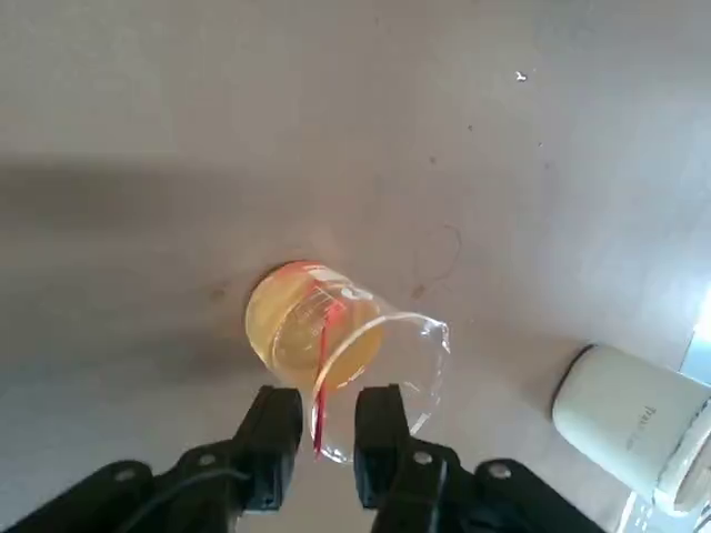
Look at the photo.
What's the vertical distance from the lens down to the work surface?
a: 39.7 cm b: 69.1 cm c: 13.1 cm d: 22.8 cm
d: 22.8 cm
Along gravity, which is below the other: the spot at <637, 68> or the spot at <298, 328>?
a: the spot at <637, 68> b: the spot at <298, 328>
a: the spot at <637, 68>
